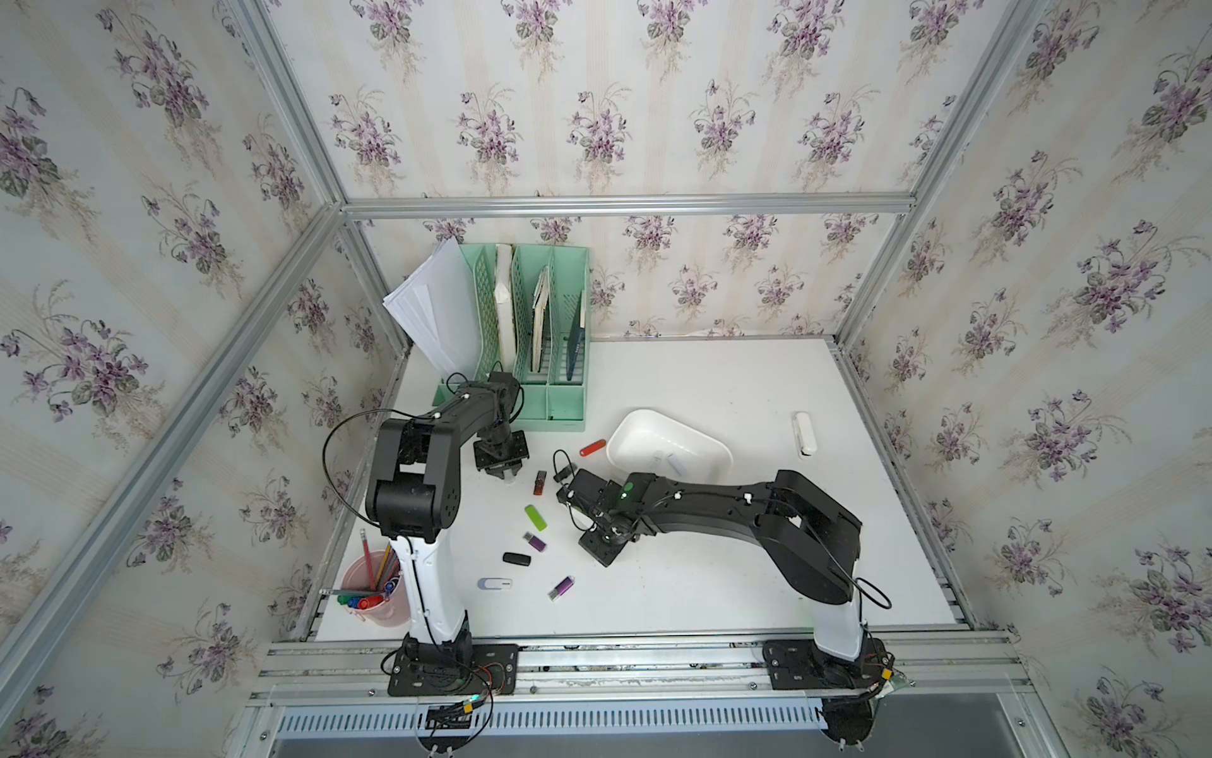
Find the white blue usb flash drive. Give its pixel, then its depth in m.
(675, 461), 0.994 m
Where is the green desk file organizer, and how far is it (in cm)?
(531, 324), 102.8 cm
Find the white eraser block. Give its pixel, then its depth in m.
(805, 431), 1.010 m
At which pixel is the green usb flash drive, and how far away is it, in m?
(537, 519), 0.912 m
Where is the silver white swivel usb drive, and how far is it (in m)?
(501, 583), 0.831 m
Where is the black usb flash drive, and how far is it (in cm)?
(524, 560), 86.2 cm
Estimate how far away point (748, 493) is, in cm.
52.2
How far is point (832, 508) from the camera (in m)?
0.521
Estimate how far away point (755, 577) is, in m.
0.845
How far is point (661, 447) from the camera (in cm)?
102.8
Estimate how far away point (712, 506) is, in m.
0.550
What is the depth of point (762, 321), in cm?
125.2
